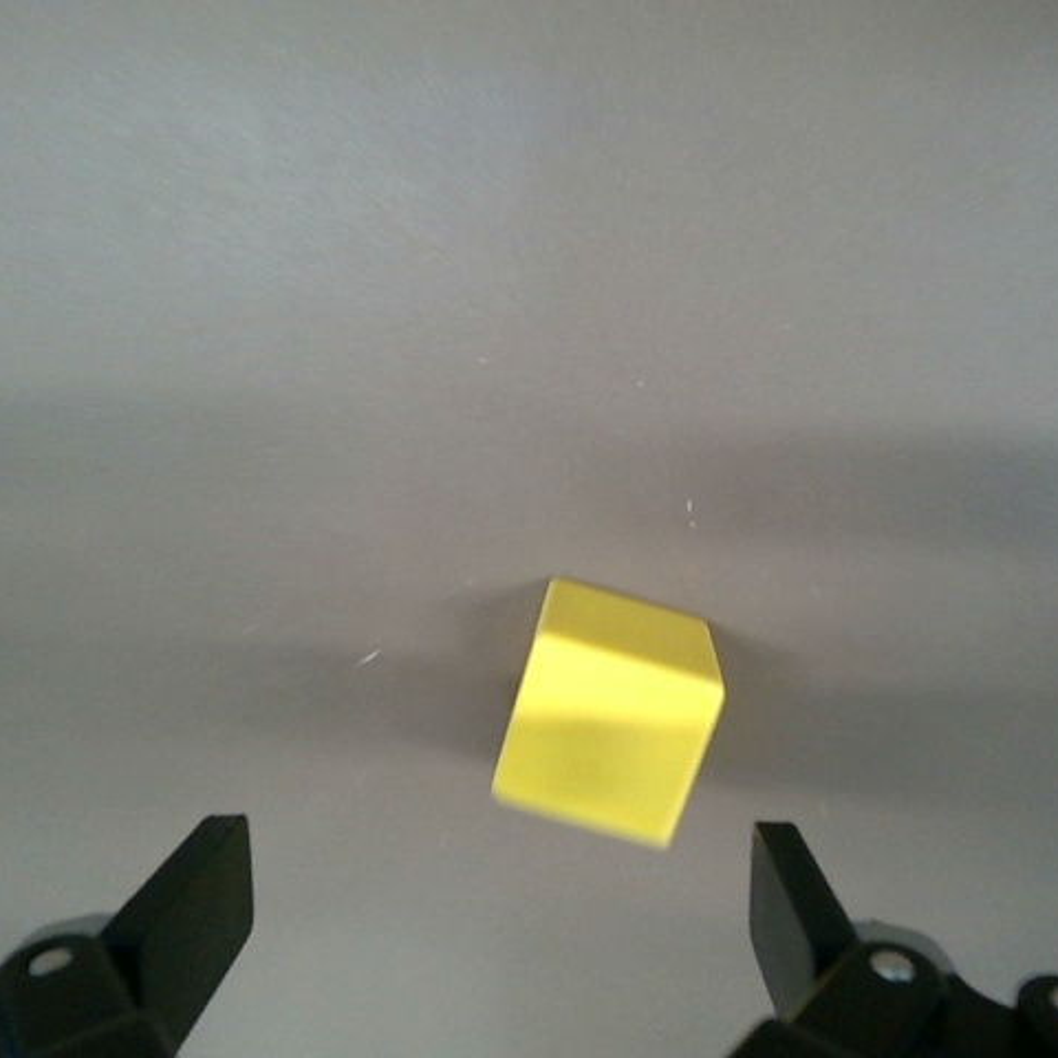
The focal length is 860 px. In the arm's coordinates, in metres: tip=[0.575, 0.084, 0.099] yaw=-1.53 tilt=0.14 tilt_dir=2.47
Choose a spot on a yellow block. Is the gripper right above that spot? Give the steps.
Yellow block: pixel (609, 713)
Where the gripper would land: (541, 713)
Gap right in the image ~ 0.017 m
Gap up in the image ~ 0.000 m
Image right, in the arm's axes = (cos(yaw), sin(yaw)) = (cos(-1.53), sin(-1.53)) = (0.041, -0.999)
Image up, in the arm's axes = (-sin(yaw), cos(yaw)) = (0.999, 0.041)
Move = gap right * image right + gap up * image up = 0.017 * (0.041, -0.999) + 0.000 * (0.999, 0.041) = (0.001, -0.017) m
Goal = tip + move = (0.575, 0.084) + (0.001, -0.017) = (0.576, 0.067) m
Length of the move = sqrt(0.001**2 + (-0.017)**2) = 0.017 m
Lined up (within 0.02 m)? 0.017 < 0.02, so yes
